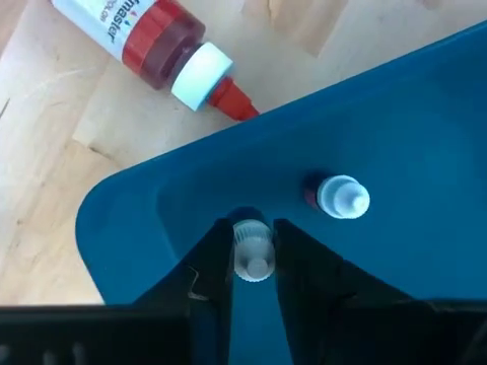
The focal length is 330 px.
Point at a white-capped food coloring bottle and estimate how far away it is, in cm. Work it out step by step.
Position in the image: (252, 246)
Endpoints: (254, 219), (254, 281)
Apparent span = 281 - 219 = 62 px
Physical span ≈ 1.9 cm
Distance = focal length · physical span / apparent span = 330 · 1.9 / 62 = 10.1 cm
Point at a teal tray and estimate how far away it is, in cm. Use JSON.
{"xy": [473, 163], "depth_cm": 16.8}
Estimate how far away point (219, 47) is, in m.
0.159
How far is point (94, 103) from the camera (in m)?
0.160
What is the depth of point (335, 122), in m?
0.163
